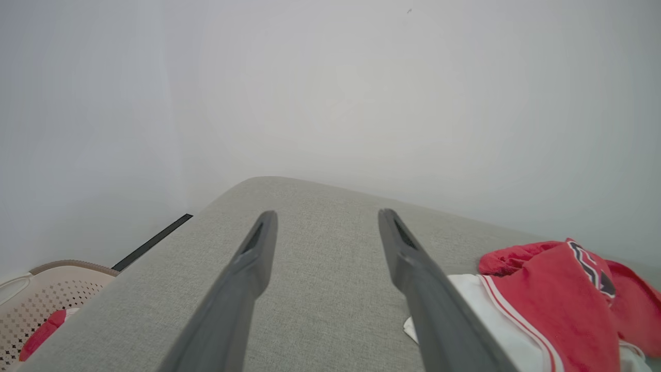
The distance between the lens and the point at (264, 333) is 23.7 cm.
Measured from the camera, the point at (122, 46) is 53.1 cm away.
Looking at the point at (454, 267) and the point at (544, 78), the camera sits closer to the point at (454, 267).
